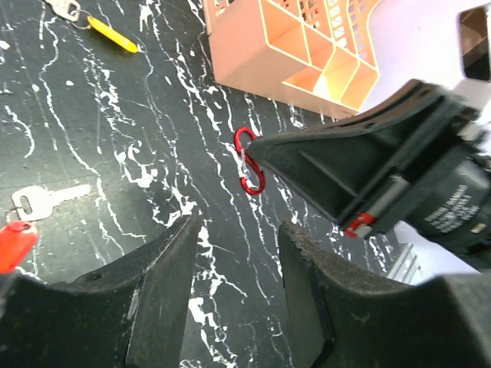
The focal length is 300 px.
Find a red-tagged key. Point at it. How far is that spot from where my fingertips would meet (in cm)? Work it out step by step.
Where the fingertips would meet: at (236, 224), depth ~ 14.9 cm
Red-tagged key: at (19, 235), depth ~ 20.4 cm
Forward = object depth - fingertip depth = 20.4 - 14.9 = 5.5 cm
Right of the fingertips ~ -15.0 cm
Down from the fingertips ~ 1.5 cm
Distance = sqrt(forward**2 + right**2 + down**2) = sqrt(5.5**2 + (-15.0)**2 + 1.5**2) = 16.0 cm
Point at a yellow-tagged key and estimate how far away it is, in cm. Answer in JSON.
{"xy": [96, 23], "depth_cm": 27.0}
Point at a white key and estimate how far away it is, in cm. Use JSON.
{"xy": [41, 199], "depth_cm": 22.0}
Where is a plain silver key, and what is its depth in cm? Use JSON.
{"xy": [65, 13], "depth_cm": 26.1}
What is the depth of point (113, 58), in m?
0.286
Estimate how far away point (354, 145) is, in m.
0.184
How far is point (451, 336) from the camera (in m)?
0.033
